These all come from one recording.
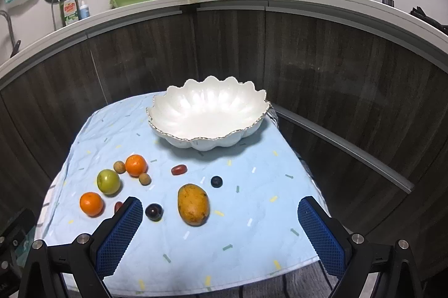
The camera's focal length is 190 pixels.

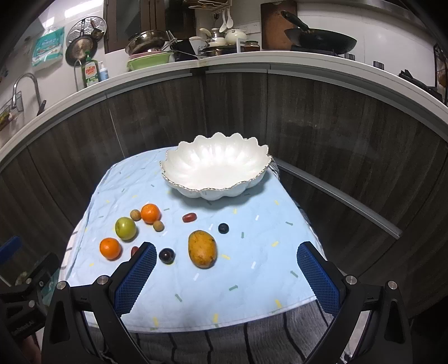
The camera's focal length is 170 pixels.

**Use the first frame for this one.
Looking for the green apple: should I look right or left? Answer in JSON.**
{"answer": "left"}

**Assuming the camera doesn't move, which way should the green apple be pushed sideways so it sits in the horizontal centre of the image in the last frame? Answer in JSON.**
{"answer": "right"}

